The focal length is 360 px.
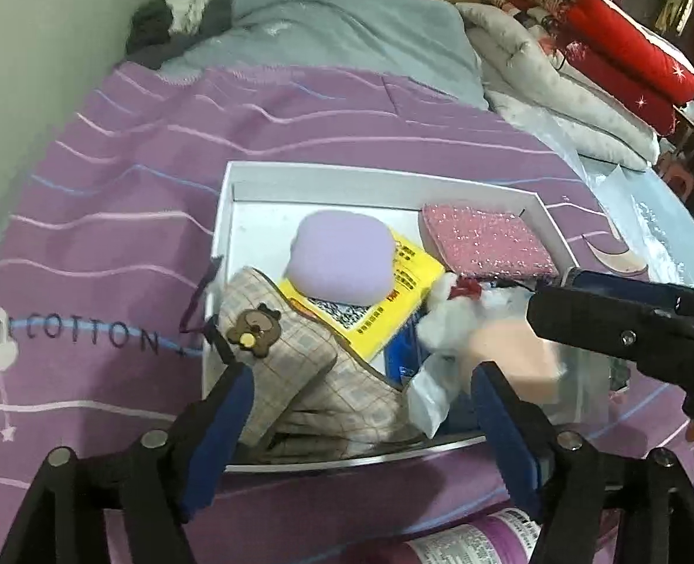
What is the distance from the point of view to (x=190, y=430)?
0.077 meters

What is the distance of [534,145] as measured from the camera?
1.178ft

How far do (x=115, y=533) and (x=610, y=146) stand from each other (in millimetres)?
1041

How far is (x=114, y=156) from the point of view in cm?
22.4

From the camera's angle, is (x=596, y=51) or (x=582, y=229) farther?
(x=596, y=51)

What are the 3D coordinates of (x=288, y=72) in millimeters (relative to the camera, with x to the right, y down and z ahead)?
(-65, -223, 335)

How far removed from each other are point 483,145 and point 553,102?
1.454 ft

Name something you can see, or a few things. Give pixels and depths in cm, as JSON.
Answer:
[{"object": "purple bedspread", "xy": [131, 216], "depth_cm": 19.5}, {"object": "box", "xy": [306, 175], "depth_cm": 24.4}, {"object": "beige pouch", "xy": [299, 374], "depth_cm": 15.1}]

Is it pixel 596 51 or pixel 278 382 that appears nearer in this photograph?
pixel 278 382

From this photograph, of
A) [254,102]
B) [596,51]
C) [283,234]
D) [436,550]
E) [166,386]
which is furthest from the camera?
[596,51]

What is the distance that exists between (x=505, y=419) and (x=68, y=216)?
26.1 centimetres

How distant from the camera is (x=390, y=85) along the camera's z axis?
0.378 meters

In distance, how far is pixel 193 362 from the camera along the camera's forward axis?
17.6 cm

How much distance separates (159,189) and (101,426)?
15.4 cm

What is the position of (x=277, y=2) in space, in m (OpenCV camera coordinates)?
(-0.147, -0.565, 0.560)

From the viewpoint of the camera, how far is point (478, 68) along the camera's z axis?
657 mm

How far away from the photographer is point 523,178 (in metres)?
0.321

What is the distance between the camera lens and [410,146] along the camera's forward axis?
0.989 feet
